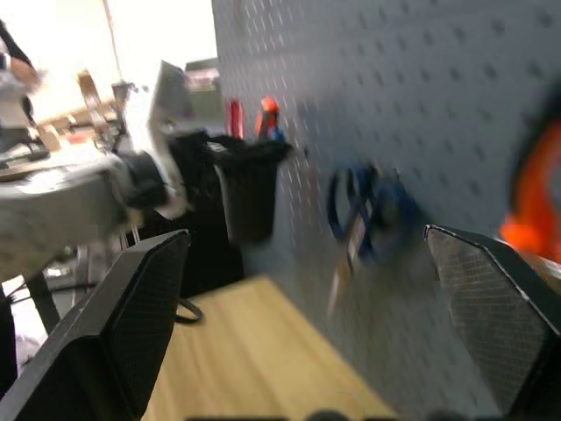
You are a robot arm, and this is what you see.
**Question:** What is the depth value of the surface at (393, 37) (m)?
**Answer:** Estimated at 0.255 m.

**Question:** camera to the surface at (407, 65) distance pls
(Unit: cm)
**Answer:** It's 24.9 cm away.

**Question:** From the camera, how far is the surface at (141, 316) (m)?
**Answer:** 0.072 m or so.

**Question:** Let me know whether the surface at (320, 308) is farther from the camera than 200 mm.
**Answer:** Yes.

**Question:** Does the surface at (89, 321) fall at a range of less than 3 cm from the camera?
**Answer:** No.

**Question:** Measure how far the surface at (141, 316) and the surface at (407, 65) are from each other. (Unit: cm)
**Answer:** Approximately 25.1 cm.

